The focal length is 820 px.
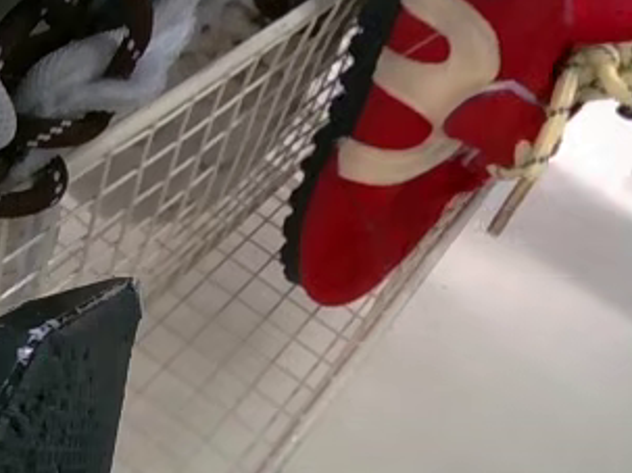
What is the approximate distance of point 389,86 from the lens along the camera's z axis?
0.21 metres

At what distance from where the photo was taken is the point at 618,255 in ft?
1.44

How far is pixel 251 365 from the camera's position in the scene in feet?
1.01

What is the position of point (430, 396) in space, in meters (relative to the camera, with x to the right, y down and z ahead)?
(0.047, 0.065, 0.328)

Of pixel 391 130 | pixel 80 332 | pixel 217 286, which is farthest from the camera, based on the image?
pixel 217 286

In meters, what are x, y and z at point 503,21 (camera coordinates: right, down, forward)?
(0.045, -0.051, 0.193)

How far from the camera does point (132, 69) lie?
14.8 cm

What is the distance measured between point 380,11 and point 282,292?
0.15 meters

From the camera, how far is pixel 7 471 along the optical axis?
2.62 inches

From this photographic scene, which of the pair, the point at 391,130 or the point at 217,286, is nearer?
the point at 391,130

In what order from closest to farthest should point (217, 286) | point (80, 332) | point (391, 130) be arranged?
point (80, 332), point (391, 130), point (217, 286)

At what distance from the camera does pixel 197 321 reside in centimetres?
31.2

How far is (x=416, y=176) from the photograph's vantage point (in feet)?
0.75

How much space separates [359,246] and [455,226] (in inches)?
1.53

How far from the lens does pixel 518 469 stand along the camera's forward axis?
32.0 centimetres

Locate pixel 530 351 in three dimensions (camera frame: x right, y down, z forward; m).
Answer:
(0.097, 0.052, 0.366)

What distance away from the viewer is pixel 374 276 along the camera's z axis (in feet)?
0.86

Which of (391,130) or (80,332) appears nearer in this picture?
(80,332)

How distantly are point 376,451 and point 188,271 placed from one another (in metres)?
0.10

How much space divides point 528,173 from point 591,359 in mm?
195

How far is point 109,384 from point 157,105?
0.09 meters

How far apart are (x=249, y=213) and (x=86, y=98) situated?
212 mm
